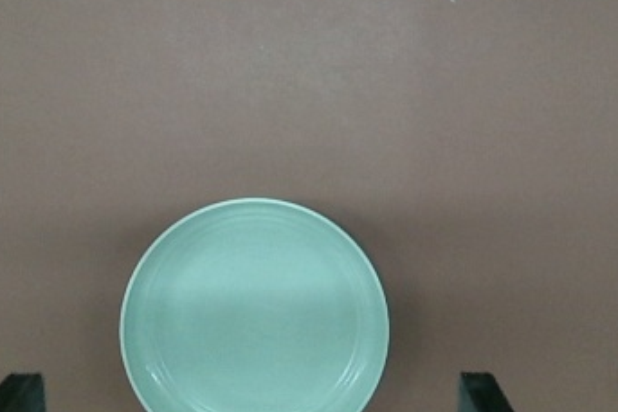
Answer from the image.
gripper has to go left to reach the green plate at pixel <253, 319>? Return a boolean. true
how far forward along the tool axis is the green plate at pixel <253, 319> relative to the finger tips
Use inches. 14.3 inches
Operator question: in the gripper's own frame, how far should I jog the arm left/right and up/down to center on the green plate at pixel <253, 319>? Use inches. left: 1.0 inches; down: 4.7 inches
